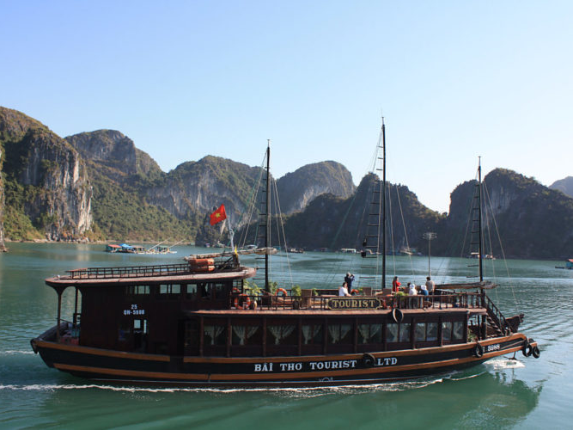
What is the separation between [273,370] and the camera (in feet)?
45.7

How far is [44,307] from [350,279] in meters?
22.6

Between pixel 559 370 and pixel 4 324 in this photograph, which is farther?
pixel 4 324

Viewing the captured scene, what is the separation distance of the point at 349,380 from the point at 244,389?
11.5 ft

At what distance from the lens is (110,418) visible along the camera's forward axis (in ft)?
39.6

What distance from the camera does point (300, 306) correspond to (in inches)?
573

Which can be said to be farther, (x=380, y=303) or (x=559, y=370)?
(x=559, y=370)

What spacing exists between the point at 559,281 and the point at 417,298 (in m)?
54.6

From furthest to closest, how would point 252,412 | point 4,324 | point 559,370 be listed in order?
point 4,324, point 559,370, point 252,412

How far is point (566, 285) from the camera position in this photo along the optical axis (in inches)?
2153

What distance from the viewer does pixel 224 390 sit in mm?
13834

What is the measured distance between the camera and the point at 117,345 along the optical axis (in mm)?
14036

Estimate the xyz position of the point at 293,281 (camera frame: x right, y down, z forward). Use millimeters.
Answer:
(793, 7784, 51154)

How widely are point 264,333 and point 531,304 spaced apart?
30689 mm

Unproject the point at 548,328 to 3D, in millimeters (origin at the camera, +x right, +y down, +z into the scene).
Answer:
(15950, 6948, 26795)

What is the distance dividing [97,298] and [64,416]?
3.51 m

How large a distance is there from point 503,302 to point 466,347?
79.8ft

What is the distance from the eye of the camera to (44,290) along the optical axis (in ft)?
121

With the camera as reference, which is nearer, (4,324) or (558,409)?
(558,409)

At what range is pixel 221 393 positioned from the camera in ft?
45.1

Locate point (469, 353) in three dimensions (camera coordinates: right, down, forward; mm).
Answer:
(6714, 5102, 16142)

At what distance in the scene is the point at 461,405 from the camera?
1434cm

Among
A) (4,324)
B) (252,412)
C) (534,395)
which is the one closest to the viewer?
(252,412)
